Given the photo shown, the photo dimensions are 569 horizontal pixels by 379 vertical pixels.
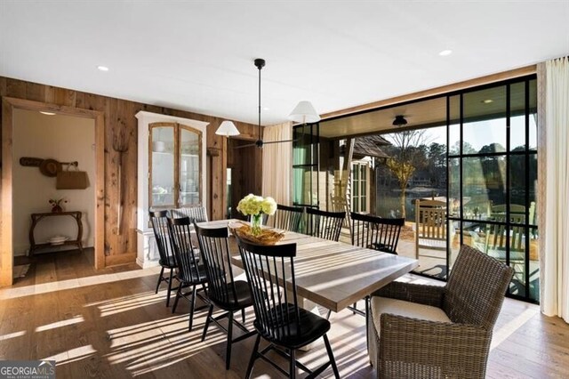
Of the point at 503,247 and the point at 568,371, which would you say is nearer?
the point at 568,371

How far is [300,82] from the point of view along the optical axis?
343 cm

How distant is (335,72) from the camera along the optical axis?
10.3ft

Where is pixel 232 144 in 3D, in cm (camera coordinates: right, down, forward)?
(-140, -121, 740)

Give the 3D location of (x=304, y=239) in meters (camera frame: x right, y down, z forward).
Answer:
(0.21, 0.53, 2.89)

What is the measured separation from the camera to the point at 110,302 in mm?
3000

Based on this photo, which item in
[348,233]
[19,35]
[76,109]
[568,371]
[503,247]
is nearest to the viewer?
[568,371]

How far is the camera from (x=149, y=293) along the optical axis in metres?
3.29

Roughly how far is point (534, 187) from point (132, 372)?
13.6 feet

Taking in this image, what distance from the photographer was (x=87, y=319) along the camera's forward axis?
2.64m

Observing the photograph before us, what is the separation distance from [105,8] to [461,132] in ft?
12.6

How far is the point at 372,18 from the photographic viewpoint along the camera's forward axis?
2082mm

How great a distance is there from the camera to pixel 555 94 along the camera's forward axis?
8.86 feet

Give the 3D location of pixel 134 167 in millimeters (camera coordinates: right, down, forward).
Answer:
(-2414, -351, 4414)

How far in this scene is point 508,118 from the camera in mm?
3125

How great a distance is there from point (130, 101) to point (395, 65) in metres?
3.90

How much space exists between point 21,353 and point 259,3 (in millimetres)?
3171

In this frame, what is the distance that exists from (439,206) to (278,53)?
3234mm

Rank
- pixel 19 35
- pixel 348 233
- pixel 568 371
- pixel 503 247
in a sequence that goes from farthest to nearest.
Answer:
pixel 348 233
pixel 503 247
pixel 19 35
pixel 568 371

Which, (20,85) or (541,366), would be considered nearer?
(541,366)

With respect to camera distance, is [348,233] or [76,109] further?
[348,233]

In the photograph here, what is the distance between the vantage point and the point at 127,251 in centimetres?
438

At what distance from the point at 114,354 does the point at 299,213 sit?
2.46m
